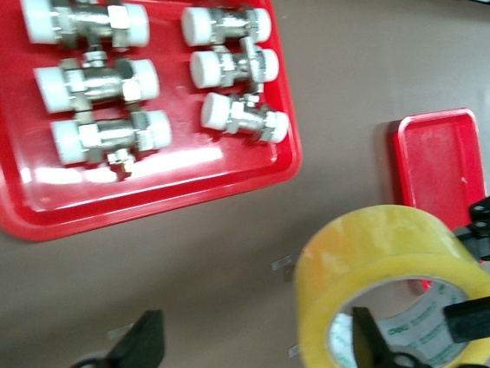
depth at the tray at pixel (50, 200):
33.2 cm
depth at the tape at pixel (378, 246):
23.4 cm
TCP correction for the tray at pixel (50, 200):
left: 21.9 cm, then up: 3.6 cm
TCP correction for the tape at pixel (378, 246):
right: 7.9 cm, then up: 1.7 cm
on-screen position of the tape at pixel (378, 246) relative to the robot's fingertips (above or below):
above
